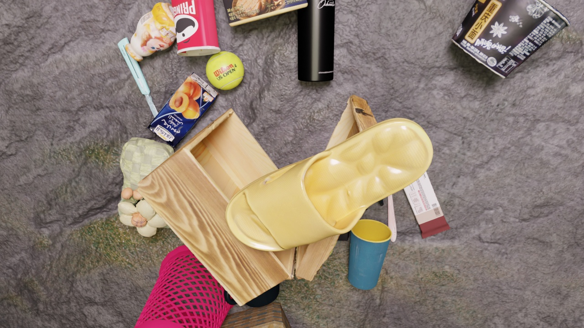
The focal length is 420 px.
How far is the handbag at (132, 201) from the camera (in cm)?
78.5
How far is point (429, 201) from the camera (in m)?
0.79
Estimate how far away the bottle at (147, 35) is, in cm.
71.7
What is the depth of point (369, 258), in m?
0.78
